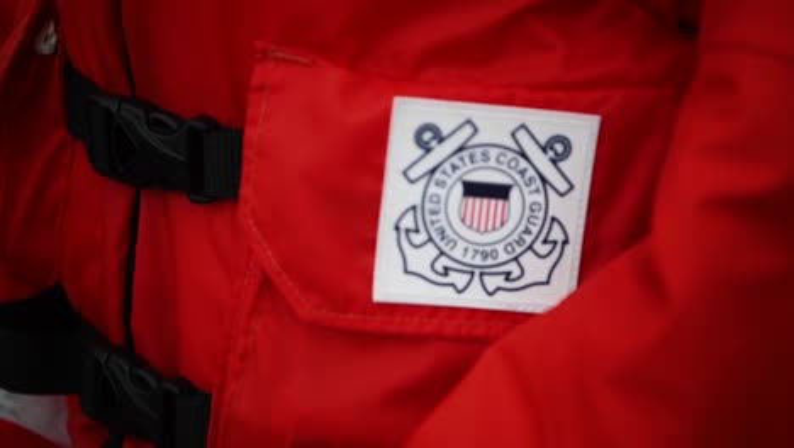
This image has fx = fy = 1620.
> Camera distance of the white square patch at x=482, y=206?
~60.4 cm.
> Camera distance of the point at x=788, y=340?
~56.8 cm.
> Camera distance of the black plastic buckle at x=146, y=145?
~66.2 cm.
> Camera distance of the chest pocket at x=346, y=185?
~60.3 cm.
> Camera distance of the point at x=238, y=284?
~63.4 cm.
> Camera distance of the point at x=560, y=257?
~61.5 cm.
